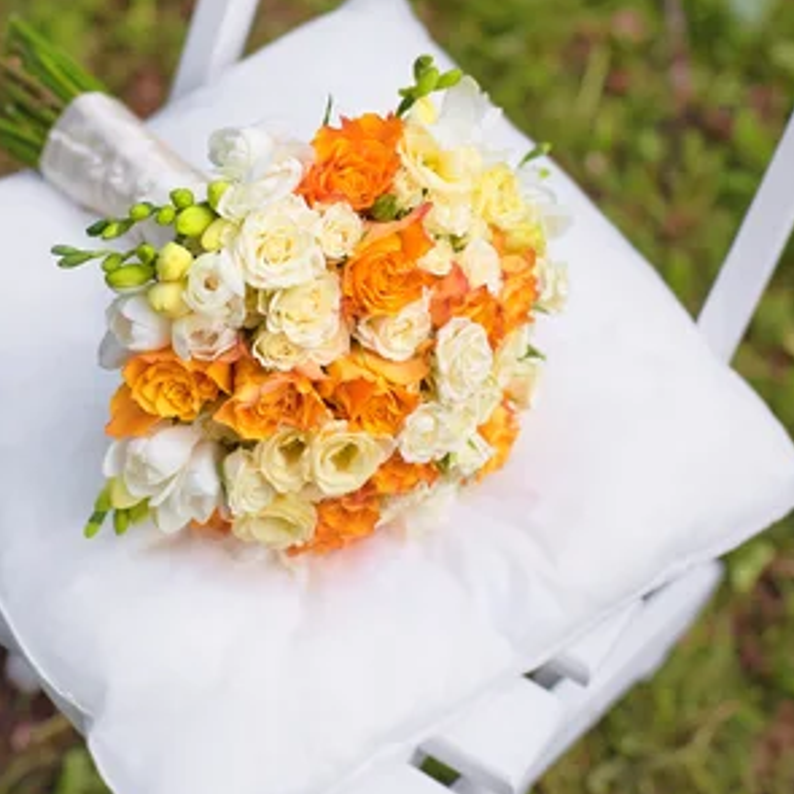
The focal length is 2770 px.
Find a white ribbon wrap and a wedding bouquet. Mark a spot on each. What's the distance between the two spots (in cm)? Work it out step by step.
White ribbon wrap: pixel (111, 157), depth ≈ 146.6 cm
Wedding bouquet: pixel (305, 310), depth ≈ 126.2 cm
Offset in the image plane ≈ 13.1 cm
Depth offset = 146.6 − 126.2 = 20.4 cm
Distance = √(offset in the image plane² + depth offset²) = √(13.1² + 20.4²) = 24.2 cm
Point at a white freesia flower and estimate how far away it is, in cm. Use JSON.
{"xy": [168, 475], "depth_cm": 128.8}
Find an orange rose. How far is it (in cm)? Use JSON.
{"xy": [162, 391], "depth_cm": 128.0}
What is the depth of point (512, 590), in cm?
138.8
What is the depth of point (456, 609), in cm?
137.4
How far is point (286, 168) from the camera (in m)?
1.282
